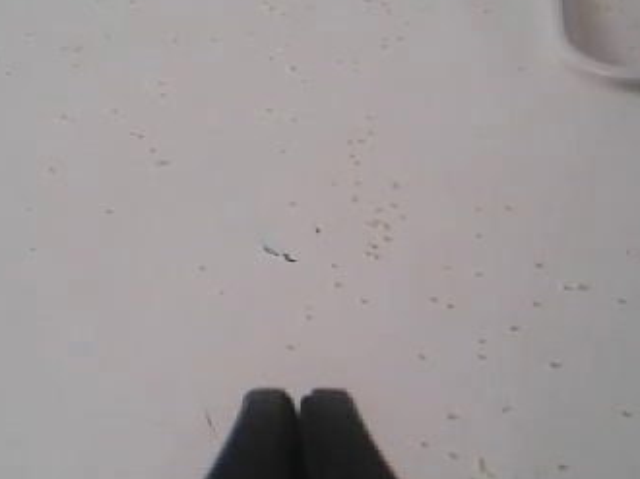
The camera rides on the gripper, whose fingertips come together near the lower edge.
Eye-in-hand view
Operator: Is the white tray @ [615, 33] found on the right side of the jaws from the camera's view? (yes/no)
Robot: Yes
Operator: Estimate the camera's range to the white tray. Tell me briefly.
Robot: Looks like 40 centimetres.
